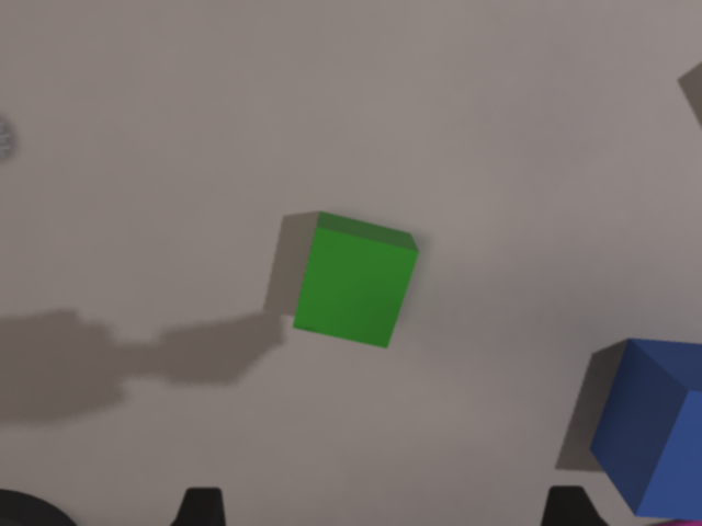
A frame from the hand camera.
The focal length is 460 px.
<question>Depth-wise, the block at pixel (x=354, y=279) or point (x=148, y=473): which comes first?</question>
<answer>Looks like the block at pixel (x=354, y=279).</answer>
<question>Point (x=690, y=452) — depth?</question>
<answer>It's 208 mm away.</answer>
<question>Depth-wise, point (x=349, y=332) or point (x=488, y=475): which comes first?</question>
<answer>Point (x=349, y=332) is the nearer one.</answer>
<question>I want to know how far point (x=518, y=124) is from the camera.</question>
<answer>I'd estimate 199 mm.</answer>
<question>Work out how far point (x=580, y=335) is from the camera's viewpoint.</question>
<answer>Around 236 mm.</answer>
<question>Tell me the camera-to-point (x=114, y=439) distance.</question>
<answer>Looks like 256 mm.</answer>
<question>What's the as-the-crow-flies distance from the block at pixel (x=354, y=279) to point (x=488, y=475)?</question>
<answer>My estimate is 159 mm.</answer>
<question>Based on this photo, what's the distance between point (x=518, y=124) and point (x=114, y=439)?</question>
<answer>Around 264 mm, point to point.</answer>
